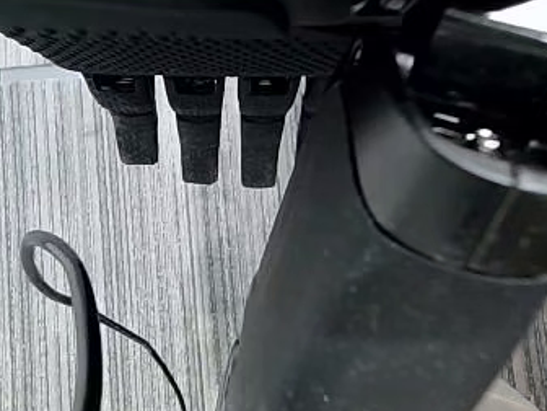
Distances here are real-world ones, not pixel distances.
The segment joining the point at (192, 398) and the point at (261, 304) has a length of 557 millimetres.
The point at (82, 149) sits 616 millimetres from the camera.
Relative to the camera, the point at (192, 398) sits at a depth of 620 millimetres.
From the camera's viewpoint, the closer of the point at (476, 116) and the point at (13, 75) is the point at (476, 116).
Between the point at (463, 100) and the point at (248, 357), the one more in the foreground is the point at (463, 100).
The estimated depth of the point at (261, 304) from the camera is 115 millimetres.
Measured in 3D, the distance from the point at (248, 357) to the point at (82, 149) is 561 millimetres.
